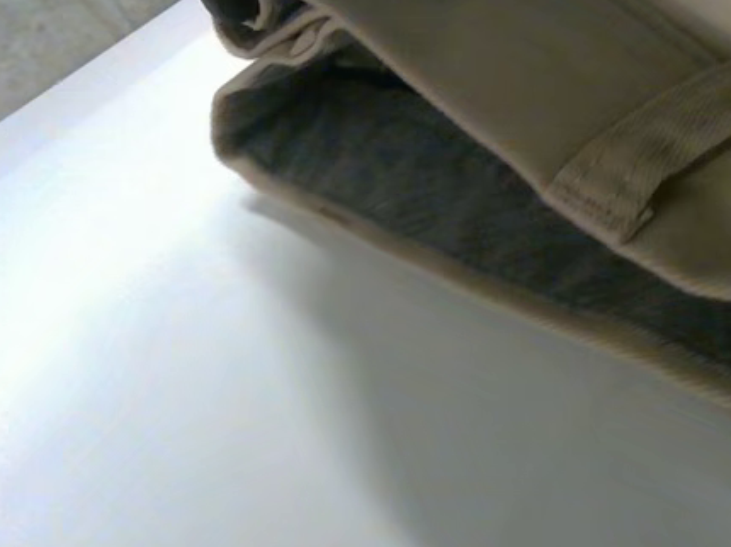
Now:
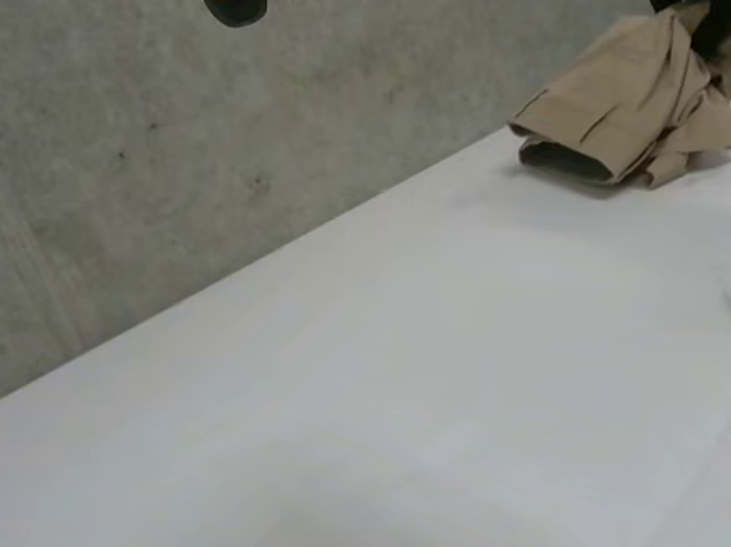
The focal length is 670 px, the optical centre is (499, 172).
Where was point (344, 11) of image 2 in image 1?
out of view
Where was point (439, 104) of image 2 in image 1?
out of view
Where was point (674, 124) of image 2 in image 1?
out of view
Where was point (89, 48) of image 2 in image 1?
out of view
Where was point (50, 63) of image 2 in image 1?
out of view
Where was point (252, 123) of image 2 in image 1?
out of view
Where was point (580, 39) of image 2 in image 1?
out of view
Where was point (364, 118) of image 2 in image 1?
out of view
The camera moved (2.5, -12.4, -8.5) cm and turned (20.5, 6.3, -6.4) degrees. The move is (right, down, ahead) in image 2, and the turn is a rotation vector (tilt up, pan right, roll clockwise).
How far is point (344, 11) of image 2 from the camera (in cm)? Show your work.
Match in image 1: out of view, so can't triangulate
Depth by eye ≈ 78.0 cm
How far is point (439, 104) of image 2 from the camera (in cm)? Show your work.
Match in image 1: out of view, so can't triangulate
Depth by eye ≈ 89.1 cm
